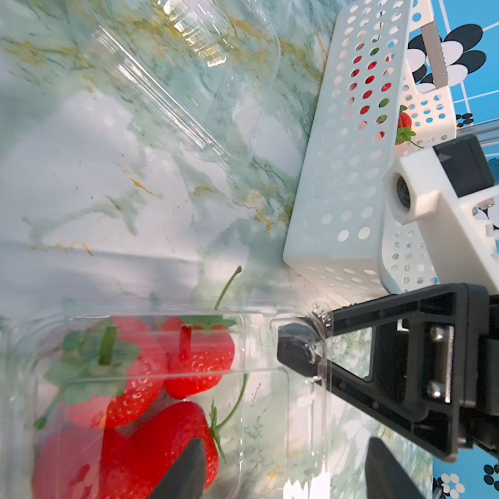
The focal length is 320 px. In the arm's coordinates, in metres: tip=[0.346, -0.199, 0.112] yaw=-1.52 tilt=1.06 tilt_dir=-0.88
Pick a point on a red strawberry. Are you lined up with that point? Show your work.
Red strawberry: at (91, 487)
Going straight down, the gripper lands at: (144, 410)
Gap right in the picture: about -0.022 m
Gap up in the picture: about -0.019 m
Picture right, in the arm's axes = (cos(yaw), sin(yaw)) = (cos(-1.52), sin(-1.52)) = (0.051, -0.999)
Picture up, in the arm's axes = (-sin(yaw), cos(yaw)) = (0.999, 0.051)
Move = gap right * picture right + gap up * picture up = -0.022 * (0.051, -0.999) + (-0.019) * (0.999, 0.051) = (-0.020, 0.021) m
Goal = tip + move = (0.346, -0.199) + (-0.020, 0.021) = (0.326, -0.178) m
Length of the move = sqrt((-0.020)^2 + 0.021^2) = 0.029 m
Lined up (within 0.02 m)? 0.029 >= 0.02, so no
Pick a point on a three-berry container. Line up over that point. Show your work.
Three-berry container: at (127, 382)
Going straight down, the gripper lands at: (144, 410)
Gap right in the picture: about -0.009 m
Gap up in the picture: about 0.012 m
Picture right, in the arm's axes = (cos(yaw), sin(yaw)) = (cos(-1.52), sin(-1.52)) = (0.051, -0.999)
Picture up, in the arm's axes = (-sin(yaw), cos(yaw)) = (0.999, 0.051)
Move = gap right * picture right + gap up * picture up = -0.009 * (0.051, -0.999) + 0.012 * (0.999, 0.051) = (0.012, 0.010) m
Goal = tip + move = (0.346, -0.199) + (0.012, 0.010) = (0.358, -0.189) m
Length of the move = sqrt(0.012^2 + 0.010^2) = 0.016 m
Lined up to begin with (within 0.02 m)? 0.016 < 0.02, so yes
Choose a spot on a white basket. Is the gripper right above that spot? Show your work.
White basket: at (362, 256)
Going straight down, the gripper lands at: (144, 410)
Gap right in the picture: about 0.115 m
Gap up in the picture: about 0.068 m
Picture right, in the arm's axes = (cos(yaw), sin(yaw)) = (cos(-1.52), sin(-1.52)) = (0.051, -0.999)
Picture up, in the arm's axes = (-sin(yaw), cos(yaw)) = (0.999, 0.051)
Move = gap right * picture right + gap up * picture up = 0.115 * (0.051, -0.999) + 0.068 * (0.999, 0.051) = (0.074, -0.111) m
Goal = tip + move = (0.346, -0.199) + (0.074, -0.111) = (0.420, -0.310) m
Length of the move = sqrt(0.074^2 + (-0.111)^2) = 0.133 m
Lined up (within 0.02 m)? 0.133 >= 0.02, so no
